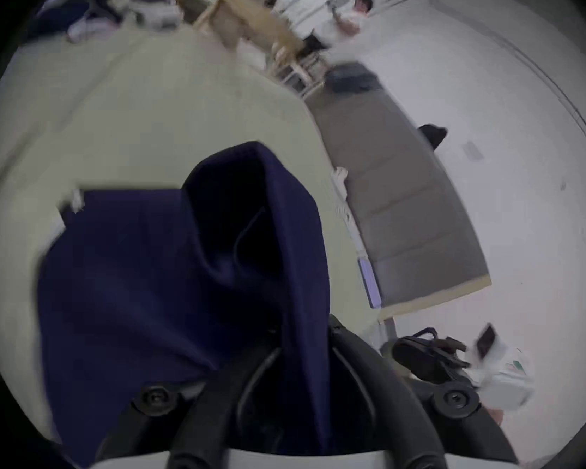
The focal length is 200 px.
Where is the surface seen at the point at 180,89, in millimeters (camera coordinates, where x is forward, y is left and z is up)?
(323, 254, 314)

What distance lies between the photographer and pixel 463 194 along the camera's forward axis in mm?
1347

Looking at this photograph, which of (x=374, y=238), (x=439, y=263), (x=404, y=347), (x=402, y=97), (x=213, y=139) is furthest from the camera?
(x=402, y=97)

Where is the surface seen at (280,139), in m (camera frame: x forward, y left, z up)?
(0.560, 0.042, 0.285)

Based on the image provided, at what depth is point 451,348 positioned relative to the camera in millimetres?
171

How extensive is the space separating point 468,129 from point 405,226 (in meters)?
1.835

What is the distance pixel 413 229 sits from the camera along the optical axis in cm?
55.7

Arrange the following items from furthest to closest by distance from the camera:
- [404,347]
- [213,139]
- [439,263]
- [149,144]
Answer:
[439,263] > [213,139] > [149,144] > [404,347]

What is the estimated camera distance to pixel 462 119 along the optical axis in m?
1.314

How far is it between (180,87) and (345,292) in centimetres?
64.1

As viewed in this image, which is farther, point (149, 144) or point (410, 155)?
point (410, 155)

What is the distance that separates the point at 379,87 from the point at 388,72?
2186 millimetres

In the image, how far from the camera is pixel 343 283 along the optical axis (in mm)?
503

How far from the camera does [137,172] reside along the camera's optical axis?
8.60 inches

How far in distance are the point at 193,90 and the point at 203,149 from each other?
0.193m

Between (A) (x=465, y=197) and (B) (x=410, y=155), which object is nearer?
(B) (x=410, y=155)

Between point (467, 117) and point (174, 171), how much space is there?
244.3cm

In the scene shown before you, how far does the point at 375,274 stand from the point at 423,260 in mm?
170

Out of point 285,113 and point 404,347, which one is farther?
point 285,113

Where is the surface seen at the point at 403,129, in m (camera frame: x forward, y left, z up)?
(0.588, -0.392, 0.385)

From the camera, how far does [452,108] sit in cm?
138.1

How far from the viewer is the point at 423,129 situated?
1212 mm

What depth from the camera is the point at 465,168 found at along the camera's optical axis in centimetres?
133.5
